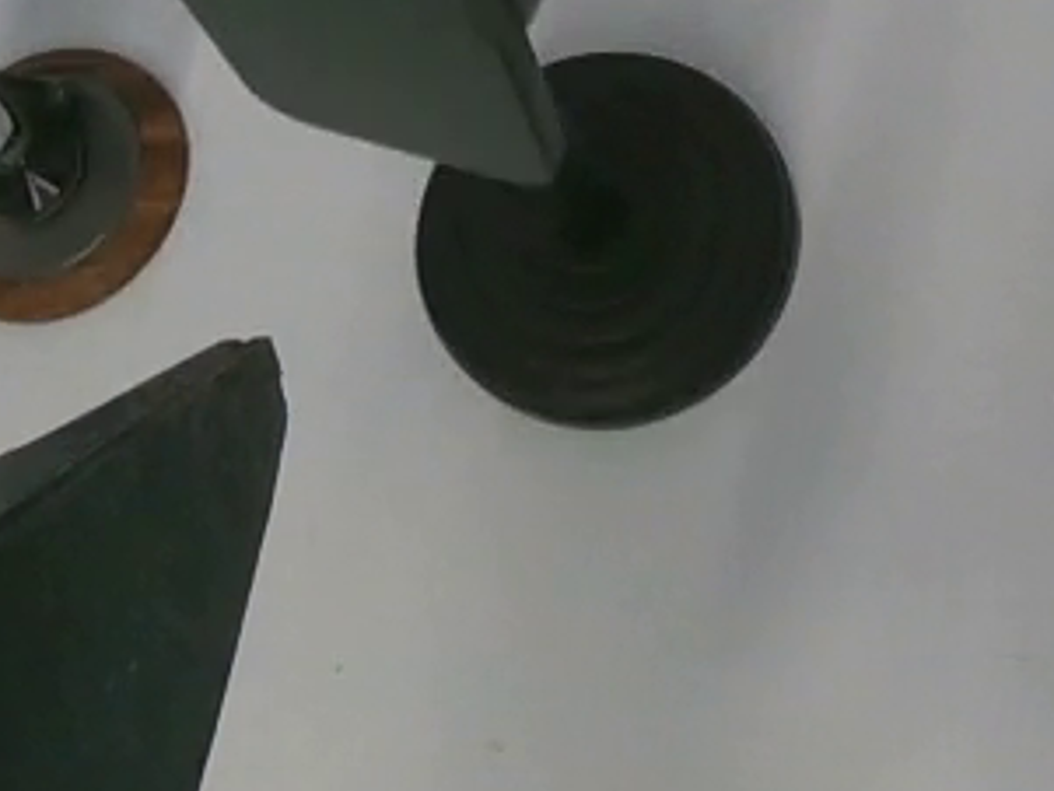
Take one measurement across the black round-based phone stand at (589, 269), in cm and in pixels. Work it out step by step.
Real span ≈ 11.0 cm
Edges: (473, 379), (754, 116)
Apparent span = √((754 - 473)² + (379 - 116)²) = 385 px
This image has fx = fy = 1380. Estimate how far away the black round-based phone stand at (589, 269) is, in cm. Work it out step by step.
Distance = focal length × real span / apparent span = 1380 × 11.0 / 385 = 39.4 cm
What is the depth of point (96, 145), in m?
0.434
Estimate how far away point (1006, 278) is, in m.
0.382
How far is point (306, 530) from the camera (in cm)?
39.2
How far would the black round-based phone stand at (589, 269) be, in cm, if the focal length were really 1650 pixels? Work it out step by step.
Distance = focal length × real span / apparent span = 1650 × 11.0 / 385 = 47.1 cm
